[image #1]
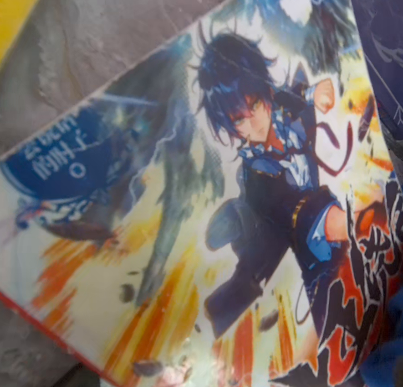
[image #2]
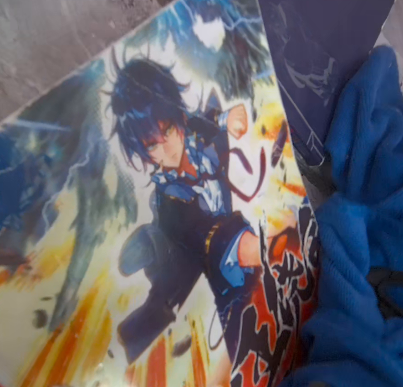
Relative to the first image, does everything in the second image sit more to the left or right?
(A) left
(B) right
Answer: A
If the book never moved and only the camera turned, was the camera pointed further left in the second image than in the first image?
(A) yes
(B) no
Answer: B
